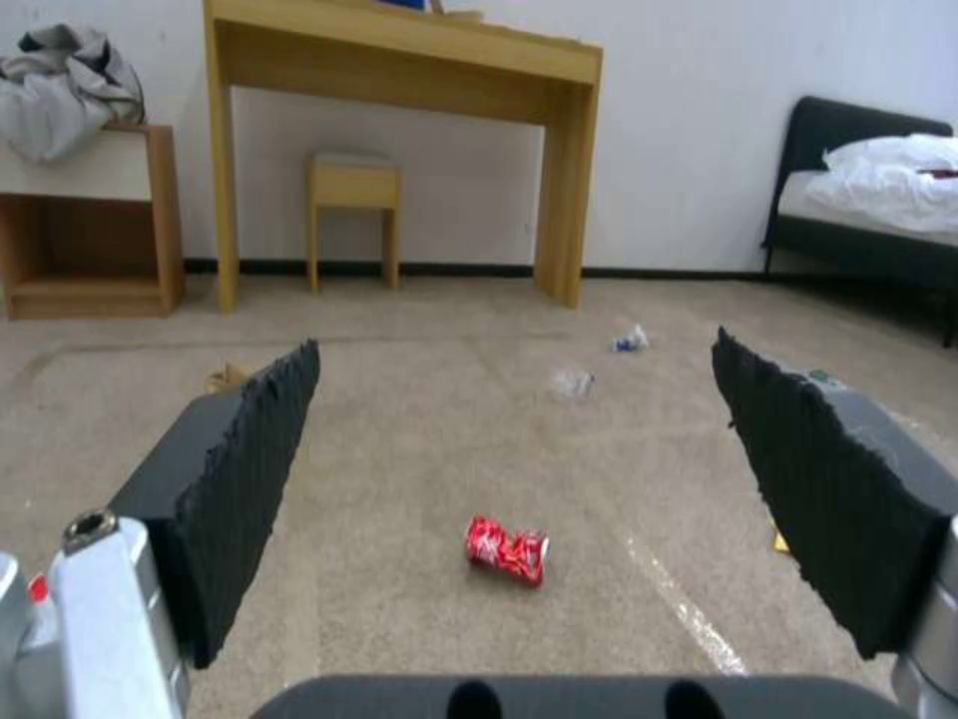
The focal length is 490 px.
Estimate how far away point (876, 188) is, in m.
2.49
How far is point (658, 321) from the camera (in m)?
2.08
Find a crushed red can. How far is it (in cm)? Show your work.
Position in the image: (505, 548)
Edges: (464, 538), (544, 561)
Size in the image = √((544 − 464)² + (561 − 538)²) = 83 px
Physical size ≈ 12.6 cm
Depth = focal length × physical size ÷ size in the image = 490 × 12.6 ÷ 83 = 74.4 cm
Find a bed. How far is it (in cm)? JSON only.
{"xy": [868, 211], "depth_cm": 251.3}
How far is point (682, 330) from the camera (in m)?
2.00
